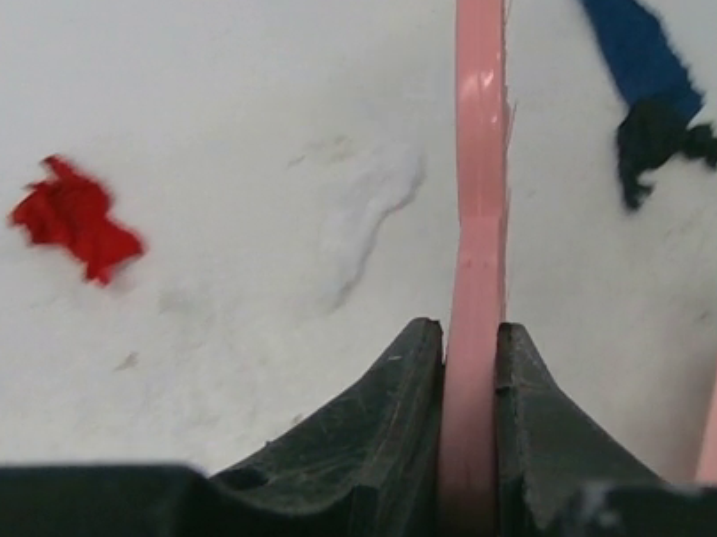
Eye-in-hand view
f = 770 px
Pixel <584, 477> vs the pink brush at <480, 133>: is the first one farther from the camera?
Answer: No
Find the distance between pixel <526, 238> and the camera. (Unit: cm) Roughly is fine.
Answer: ~44 cm
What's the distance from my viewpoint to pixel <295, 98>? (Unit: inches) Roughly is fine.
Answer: ~18 in
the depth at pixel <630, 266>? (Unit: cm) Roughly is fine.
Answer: ~43 cm
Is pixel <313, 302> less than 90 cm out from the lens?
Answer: Yes
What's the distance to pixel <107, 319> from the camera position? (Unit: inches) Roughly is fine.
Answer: ~17 in
